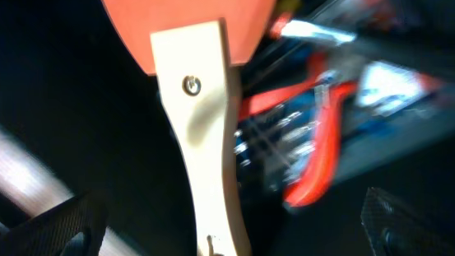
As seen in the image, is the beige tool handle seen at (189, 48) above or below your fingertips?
Above.
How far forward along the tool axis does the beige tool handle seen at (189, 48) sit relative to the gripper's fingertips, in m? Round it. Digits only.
0.04
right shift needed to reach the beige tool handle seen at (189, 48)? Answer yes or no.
No.
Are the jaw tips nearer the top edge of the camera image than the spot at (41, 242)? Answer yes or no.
Yes.
